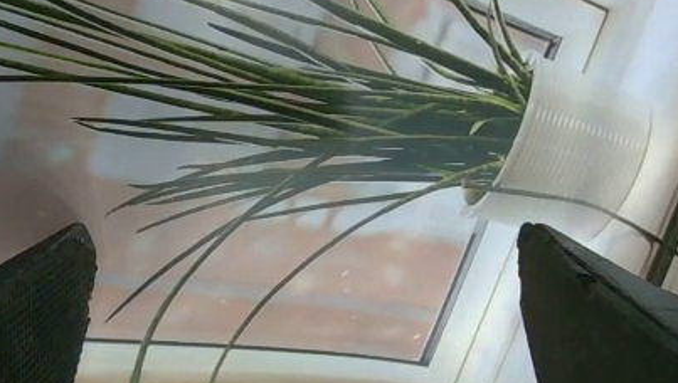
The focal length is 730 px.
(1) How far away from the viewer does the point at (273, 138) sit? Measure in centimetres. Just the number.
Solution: 16.4
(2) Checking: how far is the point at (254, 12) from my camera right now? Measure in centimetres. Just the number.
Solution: 14.9
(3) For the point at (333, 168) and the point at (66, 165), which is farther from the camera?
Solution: point at (333, 168)
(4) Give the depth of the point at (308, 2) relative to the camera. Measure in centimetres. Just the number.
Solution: 15.4
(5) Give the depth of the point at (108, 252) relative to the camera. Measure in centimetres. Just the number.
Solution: 15.5
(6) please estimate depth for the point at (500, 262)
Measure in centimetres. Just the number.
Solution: 22.5
